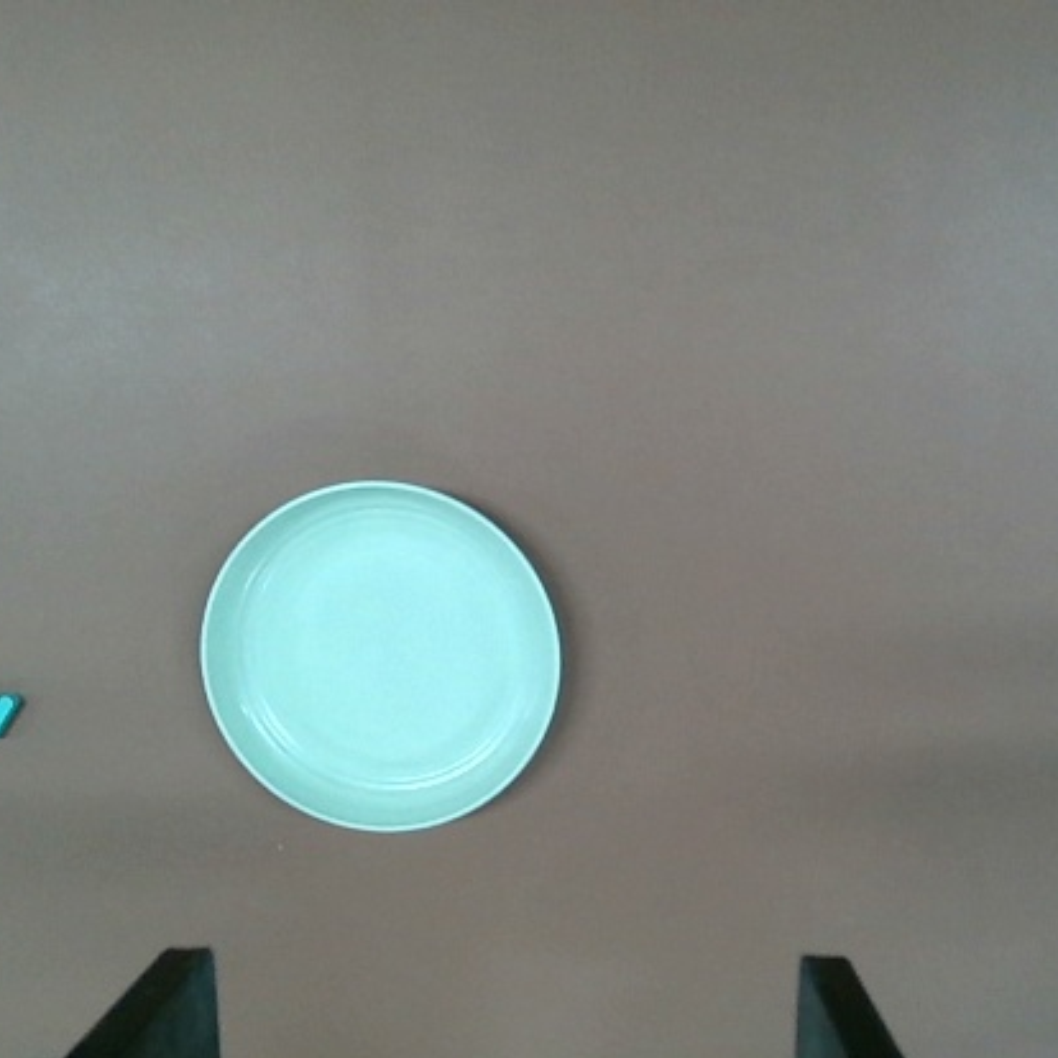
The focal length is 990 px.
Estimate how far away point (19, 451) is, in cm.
55.3
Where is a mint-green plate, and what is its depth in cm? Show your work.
Pixel: (379, 632)
Edges: (203, 655), (558, 655)
Span in the image = 558 - 203 = 355 px
Actual span ≈ 19.7 cm
Depth = focal length × actual span / span in the image = 990 × 19.7 / 355 = 54.9 cm
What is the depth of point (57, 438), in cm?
55.1
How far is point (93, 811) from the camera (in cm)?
59.4
